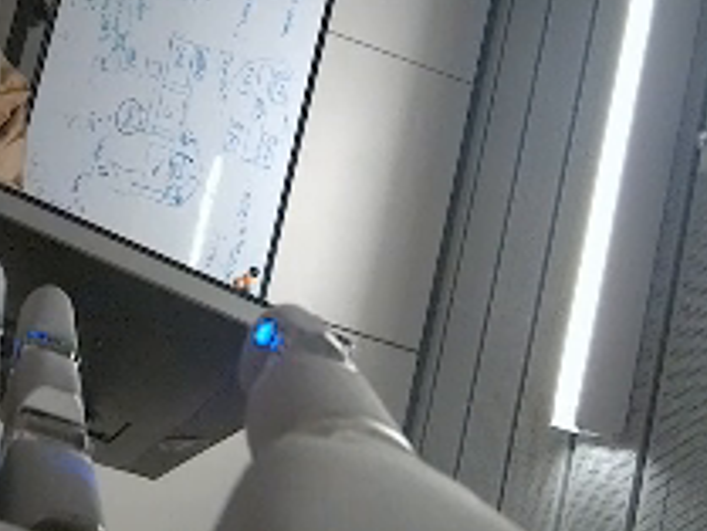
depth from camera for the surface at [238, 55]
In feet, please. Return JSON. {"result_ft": 7.1}
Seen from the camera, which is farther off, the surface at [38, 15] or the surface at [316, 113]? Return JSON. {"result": "surface at [316, 113]"}
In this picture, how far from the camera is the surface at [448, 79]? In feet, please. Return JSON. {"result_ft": 9.0}
